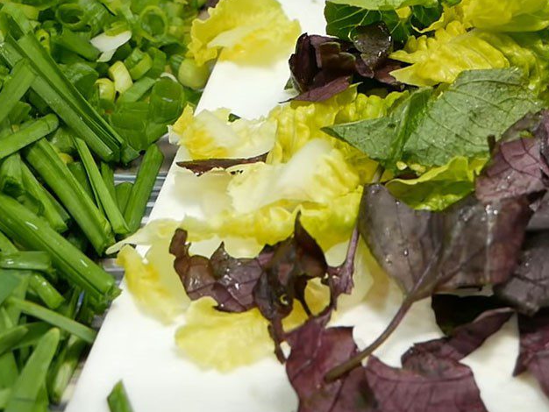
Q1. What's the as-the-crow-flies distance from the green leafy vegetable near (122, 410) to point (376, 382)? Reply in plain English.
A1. Roughly 7.9 centimeters.

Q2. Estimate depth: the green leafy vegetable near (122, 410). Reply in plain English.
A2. Roughly 44.5 centimeters from the viewpoint.

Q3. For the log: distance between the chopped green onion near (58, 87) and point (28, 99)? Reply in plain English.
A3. About 1.3 centimeters, straight-line.

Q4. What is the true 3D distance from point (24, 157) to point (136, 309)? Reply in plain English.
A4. Straight line: 8.9 centimeters.

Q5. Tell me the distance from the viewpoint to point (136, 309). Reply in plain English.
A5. About 47.8 centimeters from the camera.

